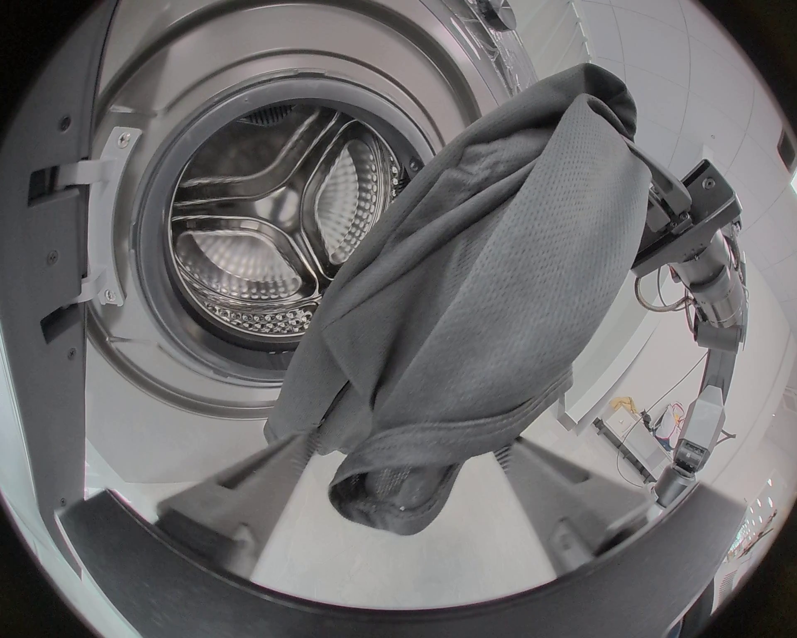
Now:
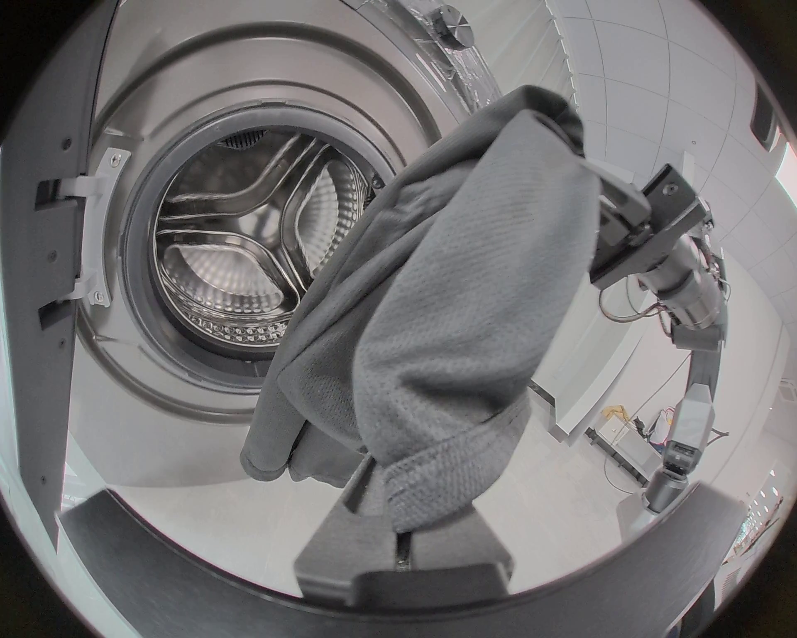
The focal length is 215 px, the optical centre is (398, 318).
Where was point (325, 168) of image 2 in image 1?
[345, 148]
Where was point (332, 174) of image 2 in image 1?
[352, 153]
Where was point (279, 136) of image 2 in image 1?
[296, 114]
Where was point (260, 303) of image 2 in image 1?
[277, 288]
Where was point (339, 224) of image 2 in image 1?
[358, 207]
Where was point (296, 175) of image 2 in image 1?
[314, 155]
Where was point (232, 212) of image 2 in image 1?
[247, 196]
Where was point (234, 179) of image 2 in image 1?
[248, 161]
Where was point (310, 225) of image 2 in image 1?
[327, 209]
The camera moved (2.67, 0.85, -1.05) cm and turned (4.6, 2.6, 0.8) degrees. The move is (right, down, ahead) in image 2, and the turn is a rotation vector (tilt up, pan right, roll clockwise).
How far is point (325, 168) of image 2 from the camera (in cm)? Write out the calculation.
Match in image 1: (345, 148)
Lens distortion: too large to triangulate
Estimated depth ~ 40.2 cm
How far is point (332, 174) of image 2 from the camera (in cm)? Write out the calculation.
Match in image 1: (352, 153)
Lens distortion: too large to triangulate
Estimated depth ~ 42.2 cm
